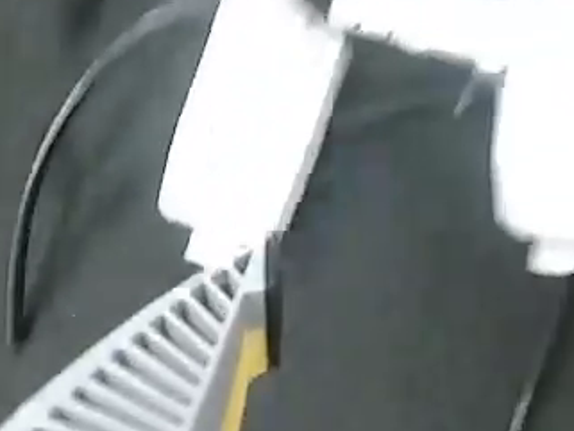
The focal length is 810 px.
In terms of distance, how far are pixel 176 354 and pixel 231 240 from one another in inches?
3.23

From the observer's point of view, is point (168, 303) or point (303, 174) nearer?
point (168, 303)

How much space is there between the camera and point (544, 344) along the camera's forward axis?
188mm

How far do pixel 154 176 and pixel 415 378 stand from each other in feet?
0.265

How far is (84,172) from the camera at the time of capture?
211 millimetres

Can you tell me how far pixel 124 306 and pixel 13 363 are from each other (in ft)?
0.103

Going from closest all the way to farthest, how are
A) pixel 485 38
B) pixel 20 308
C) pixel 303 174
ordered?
pixel 485 38 → pixel 303 174 → pixel 20 308

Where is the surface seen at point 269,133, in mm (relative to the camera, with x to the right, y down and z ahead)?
(-4, -18, 180)

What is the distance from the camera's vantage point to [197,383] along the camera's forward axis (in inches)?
4.03

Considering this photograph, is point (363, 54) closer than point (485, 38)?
No

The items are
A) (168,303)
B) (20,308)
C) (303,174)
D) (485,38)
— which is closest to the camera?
(168,303)

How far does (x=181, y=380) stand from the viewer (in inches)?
3.98

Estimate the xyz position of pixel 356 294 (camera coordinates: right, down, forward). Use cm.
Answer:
(1.7, 1.9, 19.7)

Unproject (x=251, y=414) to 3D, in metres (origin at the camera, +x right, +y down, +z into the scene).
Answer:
(-0.008, 0.047, 0.199)

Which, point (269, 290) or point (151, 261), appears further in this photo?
point (151, 261)

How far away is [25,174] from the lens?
0.214 m

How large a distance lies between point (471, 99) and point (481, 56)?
0.098 ft

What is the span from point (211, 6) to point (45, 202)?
0.218 feet

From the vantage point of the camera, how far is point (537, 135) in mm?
162

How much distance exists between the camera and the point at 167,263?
0.205 meters

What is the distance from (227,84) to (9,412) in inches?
3.91

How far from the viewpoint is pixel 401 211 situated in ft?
0.643

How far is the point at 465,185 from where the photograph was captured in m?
0.194
